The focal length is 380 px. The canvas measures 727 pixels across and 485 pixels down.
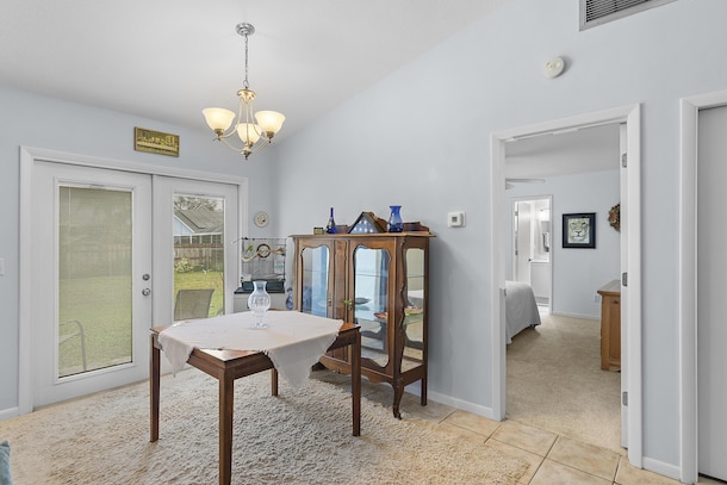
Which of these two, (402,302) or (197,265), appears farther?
(197,265)

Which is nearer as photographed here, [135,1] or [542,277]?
[135,1]

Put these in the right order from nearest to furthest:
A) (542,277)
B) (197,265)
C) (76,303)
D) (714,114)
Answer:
(714,114) → (76,303) → (197,265) → (542,277)

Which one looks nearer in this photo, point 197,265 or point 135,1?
point 135,1

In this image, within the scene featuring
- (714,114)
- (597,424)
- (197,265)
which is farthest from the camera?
(197,265)

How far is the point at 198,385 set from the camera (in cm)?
324

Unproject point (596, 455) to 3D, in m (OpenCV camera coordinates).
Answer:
(1.37, 1.25, 2.22)

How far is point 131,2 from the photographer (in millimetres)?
2079

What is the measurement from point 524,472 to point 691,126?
2.03 meters

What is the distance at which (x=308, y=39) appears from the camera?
8.63 feet

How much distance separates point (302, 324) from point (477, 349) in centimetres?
130

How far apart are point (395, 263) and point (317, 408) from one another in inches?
48.6

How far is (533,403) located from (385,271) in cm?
155

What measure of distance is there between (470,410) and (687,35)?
2611 millimetres

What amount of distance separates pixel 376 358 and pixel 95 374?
7.77 feet

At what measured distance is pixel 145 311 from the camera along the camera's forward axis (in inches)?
136

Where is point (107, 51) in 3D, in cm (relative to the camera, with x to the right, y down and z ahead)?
(-168, -125, 245)

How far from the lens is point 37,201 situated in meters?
2.83

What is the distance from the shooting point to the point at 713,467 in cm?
198

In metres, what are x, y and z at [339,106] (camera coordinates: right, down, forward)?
(-0.24, -1.34, 3.69)

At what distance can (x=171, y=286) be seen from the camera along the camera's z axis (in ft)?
11.8

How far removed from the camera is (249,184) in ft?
13.7

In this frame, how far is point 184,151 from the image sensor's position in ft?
11.9
